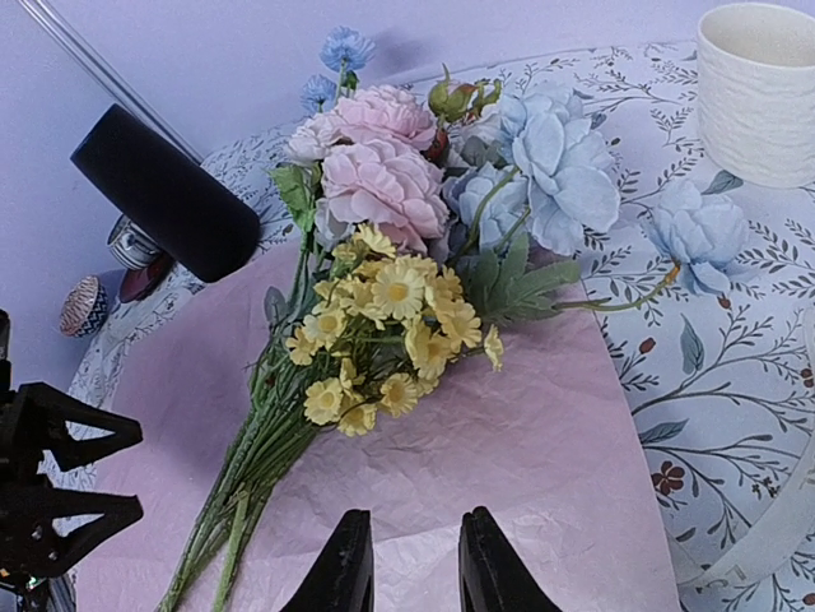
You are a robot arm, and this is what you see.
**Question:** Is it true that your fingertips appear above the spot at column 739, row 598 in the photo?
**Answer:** yes

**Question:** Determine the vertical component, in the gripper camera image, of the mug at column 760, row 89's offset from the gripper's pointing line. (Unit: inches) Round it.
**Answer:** 5 up

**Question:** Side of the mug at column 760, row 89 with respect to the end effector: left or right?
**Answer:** right

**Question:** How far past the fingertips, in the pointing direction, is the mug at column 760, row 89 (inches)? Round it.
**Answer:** 5

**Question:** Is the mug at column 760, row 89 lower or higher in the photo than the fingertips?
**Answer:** higher

